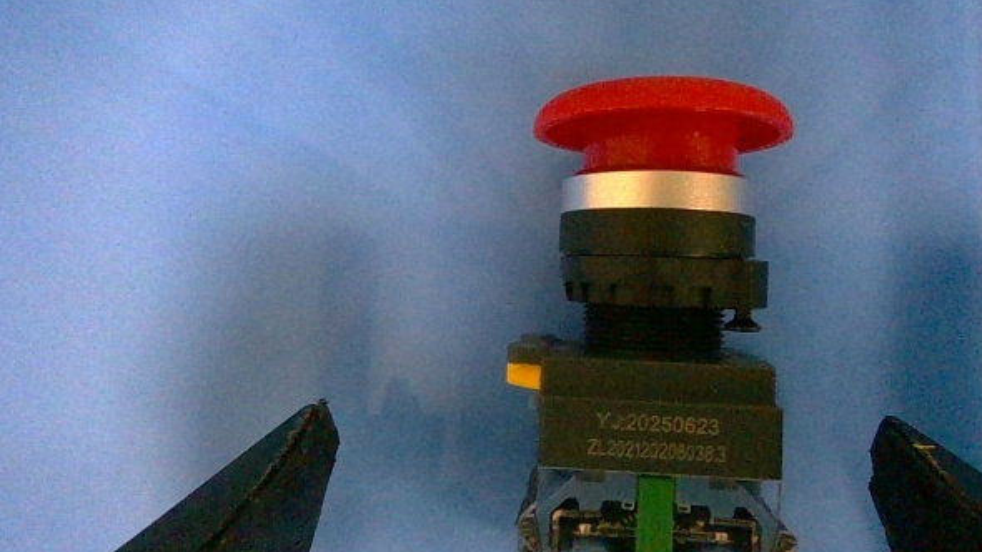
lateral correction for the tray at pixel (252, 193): Left.
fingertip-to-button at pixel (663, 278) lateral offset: 0.8 centimetres right.
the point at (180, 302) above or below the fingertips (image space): Above.
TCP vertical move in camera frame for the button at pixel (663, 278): Up.
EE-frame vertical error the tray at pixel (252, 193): 1.9 centimetres up.
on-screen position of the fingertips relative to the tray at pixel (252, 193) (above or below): Below.
